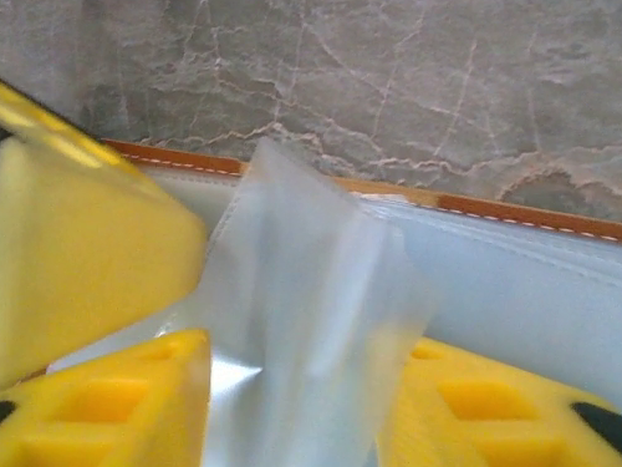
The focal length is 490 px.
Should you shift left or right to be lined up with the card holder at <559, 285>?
Relative to the gripper, the card holder at <559, 285> is on the right.
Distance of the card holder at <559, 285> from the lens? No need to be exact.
In this image, the depth of the card holder at <559, 285> is roughly 3 in.
